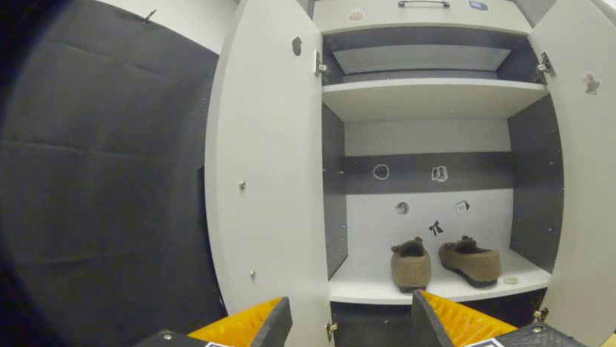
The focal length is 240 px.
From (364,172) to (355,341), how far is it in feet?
1.719

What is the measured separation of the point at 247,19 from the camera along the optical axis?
0.220 metres

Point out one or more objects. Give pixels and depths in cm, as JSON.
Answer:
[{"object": "top drawer", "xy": [424, 10], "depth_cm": 37.2}]

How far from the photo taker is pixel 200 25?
54.51 inches

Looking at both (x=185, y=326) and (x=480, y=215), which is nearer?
(x=480, y=215)

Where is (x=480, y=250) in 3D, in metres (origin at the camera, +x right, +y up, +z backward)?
(0.362, -0.189, -0.386)

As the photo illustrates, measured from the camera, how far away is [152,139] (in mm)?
860

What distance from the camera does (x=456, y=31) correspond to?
37.0 cm

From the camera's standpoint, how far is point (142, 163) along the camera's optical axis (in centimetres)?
81.1

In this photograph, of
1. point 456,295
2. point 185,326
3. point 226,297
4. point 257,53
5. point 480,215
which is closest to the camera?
point 226,297

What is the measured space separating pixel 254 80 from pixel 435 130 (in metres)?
0.545

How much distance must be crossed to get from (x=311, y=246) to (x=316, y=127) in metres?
0.234

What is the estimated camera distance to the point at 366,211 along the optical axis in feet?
2.152

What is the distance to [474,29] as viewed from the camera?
0.342m

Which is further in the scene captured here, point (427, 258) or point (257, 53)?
point (427, 258)

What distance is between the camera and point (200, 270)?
3.056 feet

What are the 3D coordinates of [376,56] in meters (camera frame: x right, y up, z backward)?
(0.171, 0.361, -0.556)

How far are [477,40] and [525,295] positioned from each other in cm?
71.4
